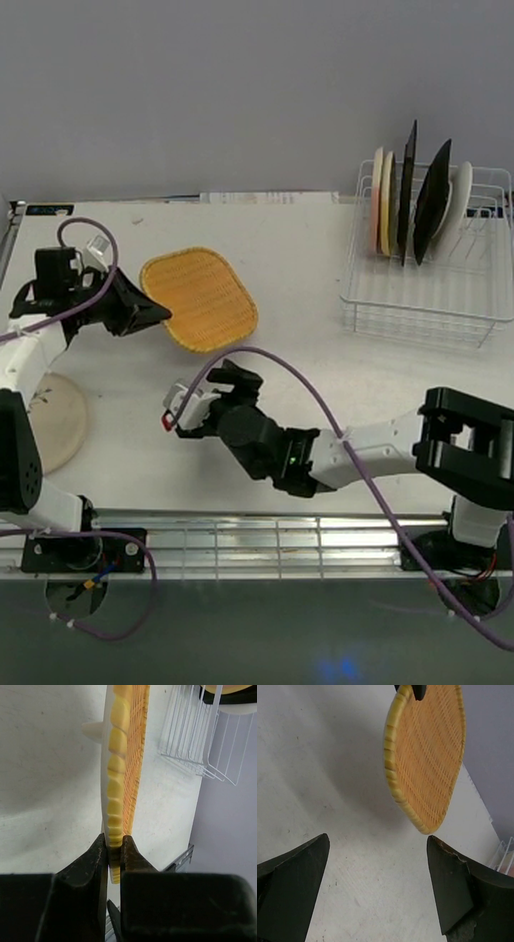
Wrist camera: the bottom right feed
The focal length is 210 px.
the spot at x=487, y=825 or the plate seen at x=428, y=754 farther away: spot at x=487, y=825
the spot at x=332, y=735 depth from viewpoint (meters): 0.307
range to the spot at x=337, y=816 (meters): 0.273
the spot at x=442, y=853 distance to camera (meters): 0.111
